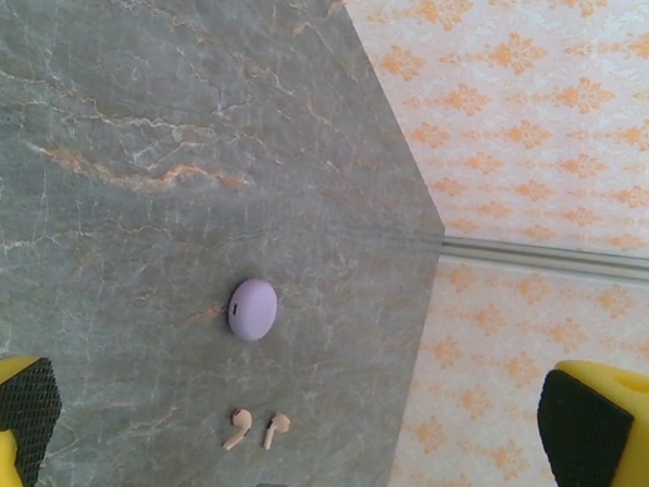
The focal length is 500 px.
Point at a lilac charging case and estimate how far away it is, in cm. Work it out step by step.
Pixel: (252, 307)
Edge pixels: (252, 279), (252, 340)
Size in the image = 340 - 279 = 61 px
Physical size ≈ 4.8 cm
Depth = focal length · physical size / size in the image = 500 · 4.8 / 61 = 39.3 cm
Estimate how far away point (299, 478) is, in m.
0.517
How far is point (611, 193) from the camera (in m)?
0.671
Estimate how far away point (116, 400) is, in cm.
30.5
